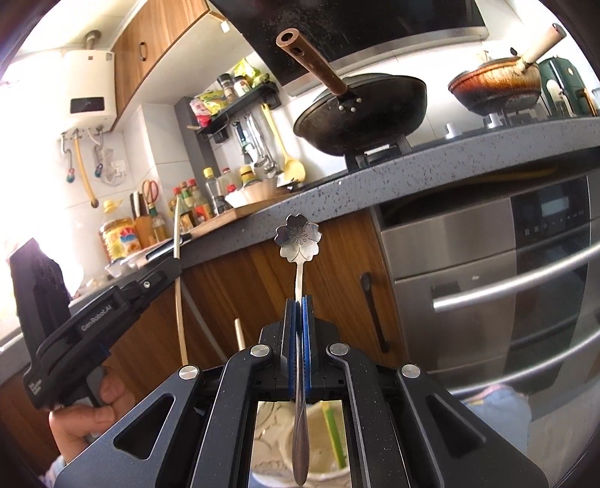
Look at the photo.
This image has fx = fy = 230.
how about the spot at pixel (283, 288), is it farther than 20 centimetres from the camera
yes
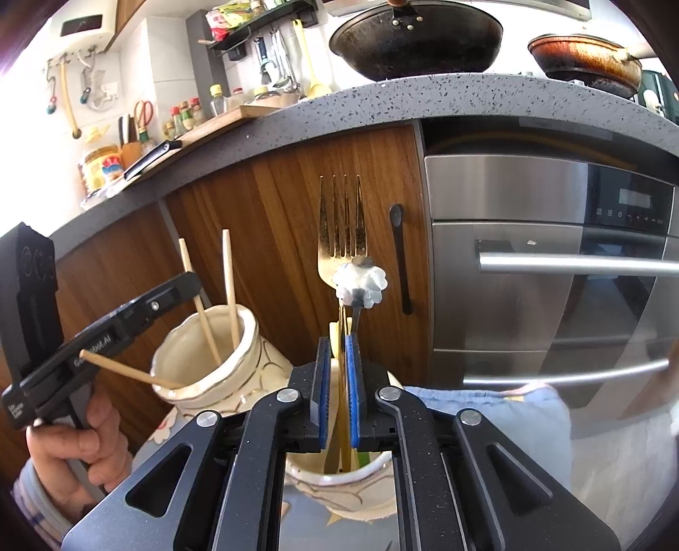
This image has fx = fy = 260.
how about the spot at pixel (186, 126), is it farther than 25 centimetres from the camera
yes
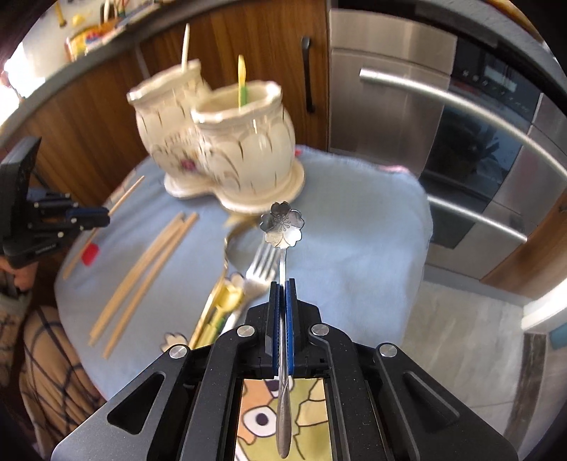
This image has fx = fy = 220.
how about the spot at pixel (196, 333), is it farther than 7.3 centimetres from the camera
yes
